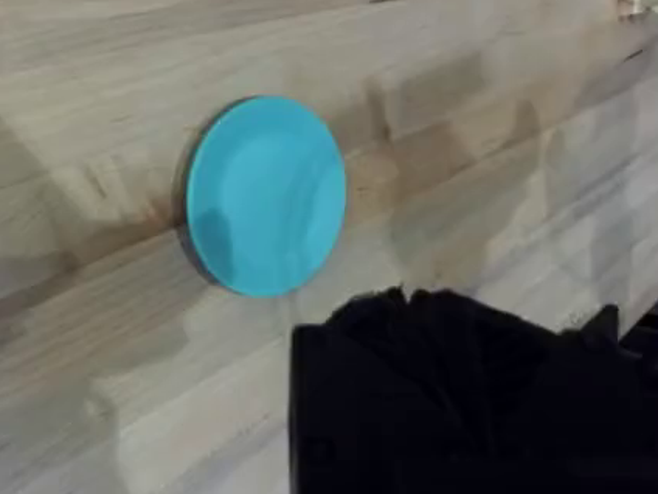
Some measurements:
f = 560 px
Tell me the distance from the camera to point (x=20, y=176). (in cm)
About 23.9 centimeters.
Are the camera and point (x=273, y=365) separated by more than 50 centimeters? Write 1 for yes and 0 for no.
0
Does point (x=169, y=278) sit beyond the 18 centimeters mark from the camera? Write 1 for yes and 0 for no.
1
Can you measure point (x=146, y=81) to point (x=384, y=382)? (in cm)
About 20.1 centimeters.
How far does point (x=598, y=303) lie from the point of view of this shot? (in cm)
About 69.7 centimeters.
